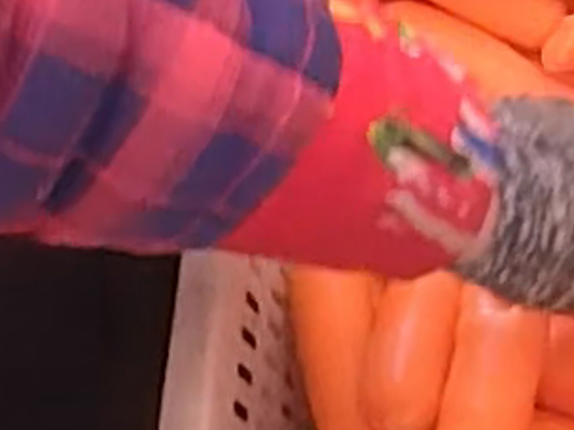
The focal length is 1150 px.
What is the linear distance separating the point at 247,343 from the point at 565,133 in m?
0.161

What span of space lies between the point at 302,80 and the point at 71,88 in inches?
2.41

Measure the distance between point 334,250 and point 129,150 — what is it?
79 millimetres

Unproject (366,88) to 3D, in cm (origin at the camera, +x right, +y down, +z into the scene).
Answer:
(2.3, -3.6, 32.8)

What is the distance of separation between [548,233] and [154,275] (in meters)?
0.238

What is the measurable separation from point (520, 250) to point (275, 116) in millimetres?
104

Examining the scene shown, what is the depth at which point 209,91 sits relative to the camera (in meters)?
0.302

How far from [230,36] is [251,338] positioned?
0.206 meters

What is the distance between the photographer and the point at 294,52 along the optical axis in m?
0.311

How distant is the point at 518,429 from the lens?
1.466 ft

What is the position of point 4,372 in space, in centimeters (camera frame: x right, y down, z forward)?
(-12.6, 7.1, 55.4)

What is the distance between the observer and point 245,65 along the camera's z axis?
0.303m

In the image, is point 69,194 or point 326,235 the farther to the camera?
point 326,235

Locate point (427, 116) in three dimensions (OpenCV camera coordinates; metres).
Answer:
(0.042, -0.029, 0.342)

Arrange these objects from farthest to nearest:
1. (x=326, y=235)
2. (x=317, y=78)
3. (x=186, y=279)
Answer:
(x=186, y=279) → (x=326, y=235) → (x=317, y=78)

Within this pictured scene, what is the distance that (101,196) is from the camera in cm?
31.6

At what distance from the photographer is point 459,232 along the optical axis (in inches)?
13.93

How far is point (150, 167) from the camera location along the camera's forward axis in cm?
31.0

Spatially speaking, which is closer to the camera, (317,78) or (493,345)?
(317,78)

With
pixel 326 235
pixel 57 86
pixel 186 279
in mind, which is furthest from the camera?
pixel 186 279

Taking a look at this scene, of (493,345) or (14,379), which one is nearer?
(493,345)

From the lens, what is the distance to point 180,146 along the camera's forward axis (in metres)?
0.308

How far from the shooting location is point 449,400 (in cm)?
46.2
